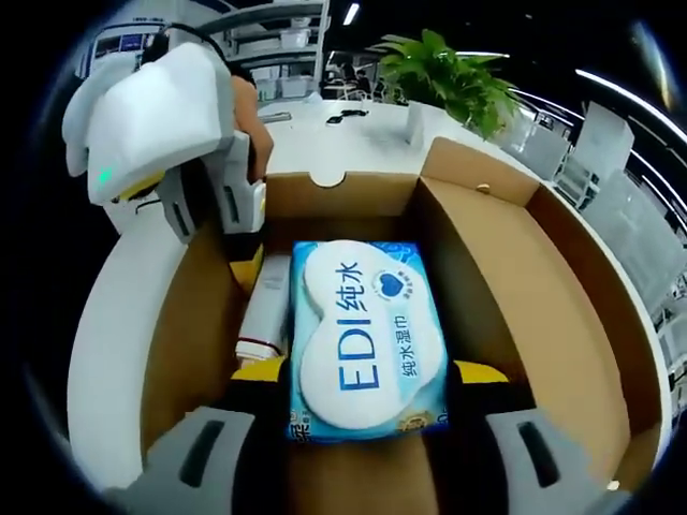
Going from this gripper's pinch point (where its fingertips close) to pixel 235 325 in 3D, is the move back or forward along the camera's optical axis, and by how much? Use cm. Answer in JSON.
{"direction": "forward", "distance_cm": 2.4}

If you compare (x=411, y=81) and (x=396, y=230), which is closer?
(x=396, y=230)

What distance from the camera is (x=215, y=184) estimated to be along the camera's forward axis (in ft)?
0.369

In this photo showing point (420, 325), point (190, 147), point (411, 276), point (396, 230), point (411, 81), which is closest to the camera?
point (190, 147)

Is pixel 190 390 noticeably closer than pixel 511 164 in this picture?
Yes

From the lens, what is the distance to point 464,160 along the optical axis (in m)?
0.173

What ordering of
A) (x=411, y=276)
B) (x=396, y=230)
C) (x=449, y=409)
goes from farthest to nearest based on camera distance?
(x=396, y=230), (x=411, y=276), (x=449, y=409)

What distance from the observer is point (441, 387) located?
9.6 centimetres

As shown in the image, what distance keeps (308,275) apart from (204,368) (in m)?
0.087

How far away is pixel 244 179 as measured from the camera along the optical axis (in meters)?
0.115

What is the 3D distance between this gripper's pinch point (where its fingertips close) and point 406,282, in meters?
0.046

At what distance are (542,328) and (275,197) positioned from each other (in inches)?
8.17

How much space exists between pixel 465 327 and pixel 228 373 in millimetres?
158

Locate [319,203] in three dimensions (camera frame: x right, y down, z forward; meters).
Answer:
(-0.033, -0.048, 0.181)

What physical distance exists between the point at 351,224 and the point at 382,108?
48.60 inches

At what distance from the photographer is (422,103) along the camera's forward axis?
436 millimetres

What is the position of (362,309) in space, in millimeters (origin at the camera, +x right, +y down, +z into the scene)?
(2, 25, 118)

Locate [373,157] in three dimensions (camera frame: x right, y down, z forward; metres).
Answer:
(0.030, -0.226, 0.453)

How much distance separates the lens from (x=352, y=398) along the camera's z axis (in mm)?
86

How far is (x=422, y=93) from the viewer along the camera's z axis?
41.2 centimetres

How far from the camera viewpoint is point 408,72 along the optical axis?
36.7 centimetres

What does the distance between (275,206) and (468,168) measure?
0.572ft

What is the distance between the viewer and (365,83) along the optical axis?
402.3cm

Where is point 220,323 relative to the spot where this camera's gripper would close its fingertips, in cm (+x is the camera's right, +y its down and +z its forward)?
(-10.5, -1.4, 0.1)

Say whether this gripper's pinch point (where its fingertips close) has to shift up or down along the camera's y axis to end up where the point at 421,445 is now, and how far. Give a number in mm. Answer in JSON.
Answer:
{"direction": "down", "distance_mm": 74}

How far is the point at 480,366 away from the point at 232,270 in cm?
17.2

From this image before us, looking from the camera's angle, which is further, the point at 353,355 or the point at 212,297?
the point at 212,297
